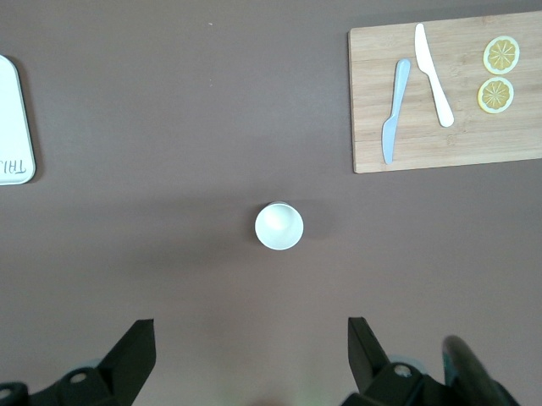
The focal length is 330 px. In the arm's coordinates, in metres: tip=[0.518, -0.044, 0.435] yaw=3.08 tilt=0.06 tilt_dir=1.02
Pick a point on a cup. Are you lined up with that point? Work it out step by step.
Cup: at (279, 223)
Going straight down, the gripper lands at: (271, 196)
Error right in the picture ≈ 0.014 m
Error up in the picture ≈ -0.049 m
Picture right, in the arm's axes = (cos(yaw), sin(yaw)) = (cos(3.08), sin(3.08)) = (-0.998, 0.062)
Picture up, in the arm's axes = (-sin(yaw), cos(yaw)) = (-0.062, -0.998)
Move = error right · picture right + error up · picture up = 0.014 · (-0.998, 0.062) + (-0.049) · (-0.062, -0.998) = (-0.011, 0.050) m
Goal = tip + move = (0.518, -0.044) + (-0.011, 0.050) = (0.507, 0.006) m
Distance to move = √((-0.011)² + 0.050²) = 0.051 m
Lined up (within 0.02 m)? 0.051 ≥ 0.02, so no
